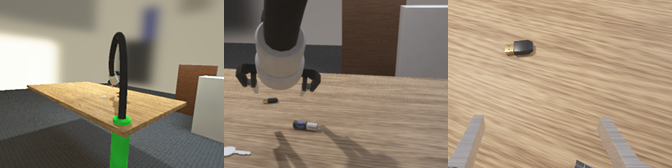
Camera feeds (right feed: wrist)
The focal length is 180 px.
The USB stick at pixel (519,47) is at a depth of 9 inches.
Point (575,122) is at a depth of 8 inches.
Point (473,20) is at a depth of 10 inches.
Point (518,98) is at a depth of 8 inches.
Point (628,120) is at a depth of 8 inches.
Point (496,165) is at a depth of 7 inches.
